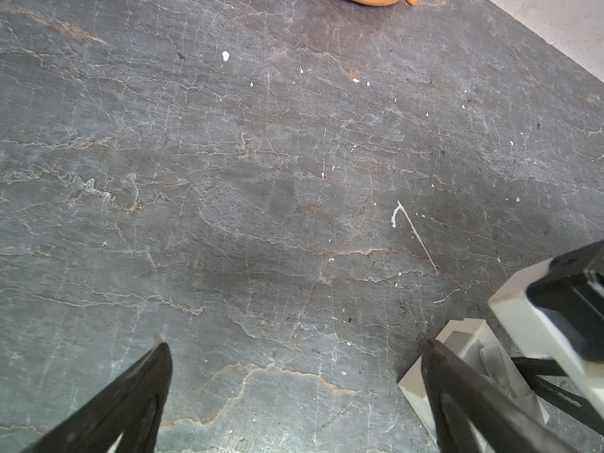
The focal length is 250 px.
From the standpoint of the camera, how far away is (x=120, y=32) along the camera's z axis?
0.20m

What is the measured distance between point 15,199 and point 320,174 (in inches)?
8.29

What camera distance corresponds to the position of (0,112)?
0.541ft

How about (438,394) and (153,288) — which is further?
(153,288)

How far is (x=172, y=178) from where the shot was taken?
187 millimetres

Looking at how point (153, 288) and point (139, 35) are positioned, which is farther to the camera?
point (139, 35)

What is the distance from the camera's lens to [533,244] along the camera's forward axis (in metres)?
0.27

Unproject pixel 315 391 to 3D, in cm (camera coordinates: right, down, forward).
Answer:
(0.9, 10.7, 18.0)

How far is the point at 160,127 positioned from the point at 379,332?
8.96 inches

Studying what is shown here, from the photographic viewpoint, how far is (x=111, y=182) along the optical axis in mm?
174

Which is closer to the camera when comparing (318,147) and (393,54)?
(318,147)

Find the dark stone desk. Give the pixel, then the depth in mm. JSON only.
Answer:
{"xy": [249, 176], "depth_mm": 204}

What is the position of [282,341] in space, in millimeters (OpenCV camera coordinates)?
(-14, 75, 181)

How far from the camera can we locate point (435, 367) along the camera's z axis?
0.09 metres

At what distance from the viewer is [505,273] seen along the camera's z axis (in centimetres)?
25.4

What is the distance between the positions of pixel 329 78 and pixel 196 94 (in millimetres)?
130

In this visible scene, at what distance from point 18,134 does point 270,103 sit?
18.0 centimetres

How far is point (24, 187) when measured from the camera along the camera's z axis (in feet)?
0.52
